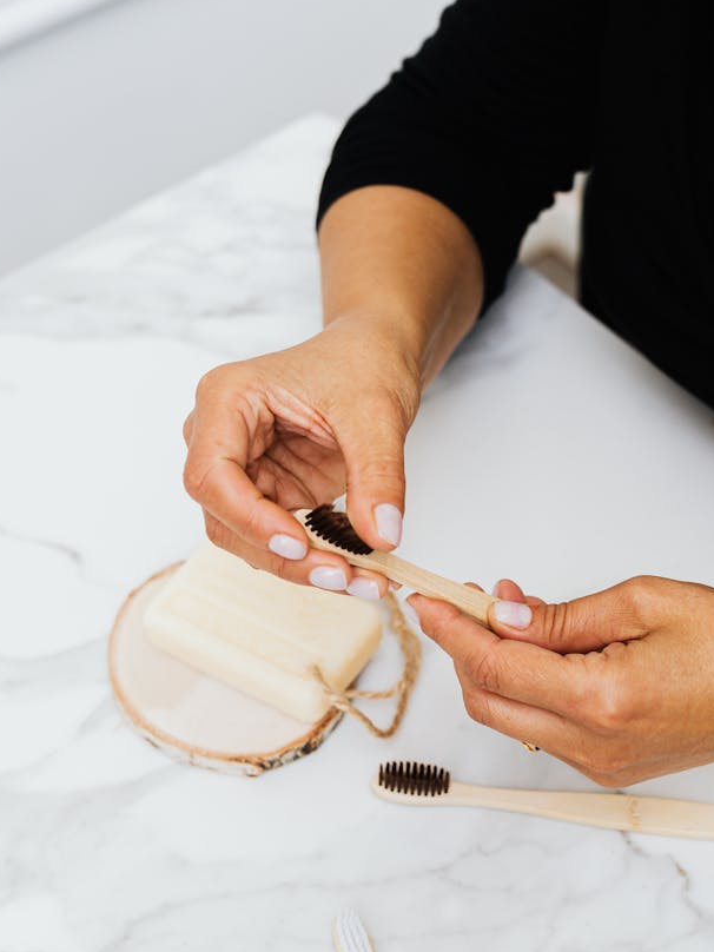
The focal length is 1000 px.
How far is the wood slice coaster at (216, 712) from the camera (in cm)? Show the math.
Endpoints: (125, 598), (294, 761)
Real size ≈ 15.1 cm
Size in pixels = √((294 - 125)² + (761 - 598)²) = 235 px
Distance from the camera = focal length · real size / size in pixels = 1000 · 15.1 / 235 = 64.3 cm
